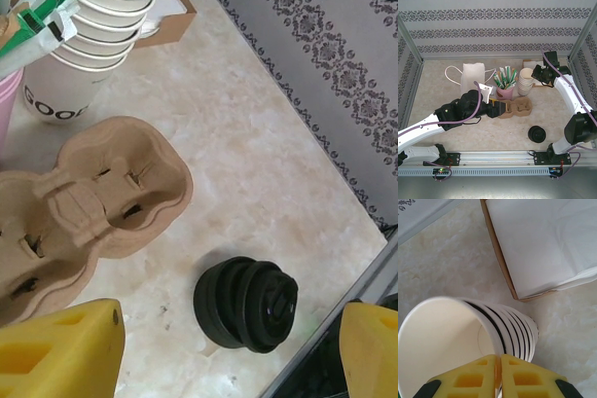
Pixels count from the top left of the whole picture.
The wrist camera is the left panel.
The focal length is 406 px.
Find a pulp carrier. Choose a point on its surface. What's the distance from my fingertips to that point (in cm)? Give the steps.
Where the fingertips would meet: pixel (233, 320), depth: about 9.4 cm
Pulp carrier: pixel (63, 221), depth: about 29.5 cm
Forward = object depth - fingertip depth = 29.5 - 9.4 = 20.1 cm
Right of the fingertips: about -12.3 cm
Down from the fingertips: about 0.1 cm
Straight-line distance = sqrt(forward^2 + right^2 + down^2) = sqrt(20.1^2 + (-12.3)^2 + 0.1^2) = 23.6 cm
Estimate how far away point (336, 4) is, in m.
0.65
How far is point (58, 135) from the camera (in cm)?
42.4
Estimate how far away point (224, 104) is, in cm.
58.9
